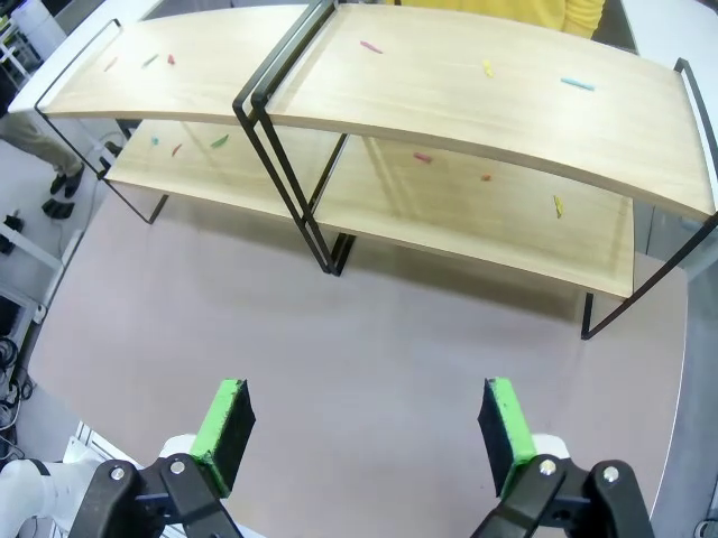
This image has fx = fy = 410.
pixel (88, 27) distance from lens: 137 cm.
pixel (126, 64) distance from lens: 43 cm.
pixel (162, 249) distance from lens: 71 cm.
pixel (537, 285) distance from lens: 58 cm.
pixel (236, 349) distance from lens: 61 cm.
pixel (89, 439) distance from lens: 73 cm.
